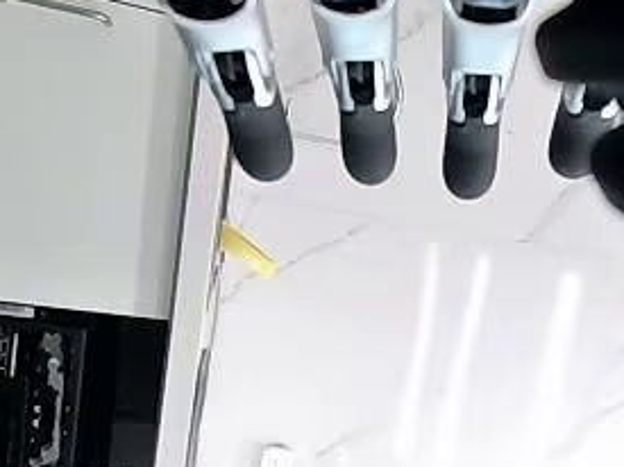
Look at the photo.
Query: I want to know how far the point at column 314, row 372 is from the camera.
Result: 143.3 cm
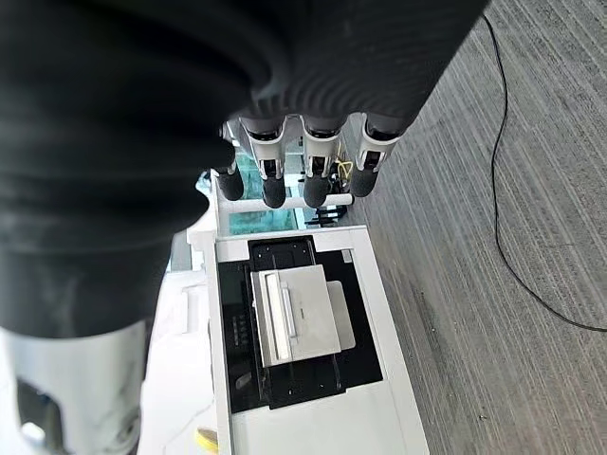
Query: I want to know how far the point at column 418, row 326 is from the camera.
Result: 98.4 cm
